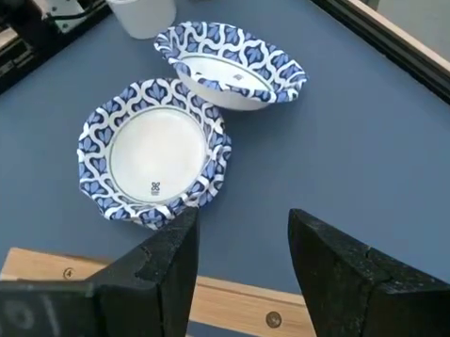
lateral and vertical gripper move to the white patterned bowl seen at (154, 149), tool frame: left 9.2 cm, then down 6.0 cm
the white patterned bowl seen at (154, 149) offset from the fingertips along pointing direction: 29.0 cm
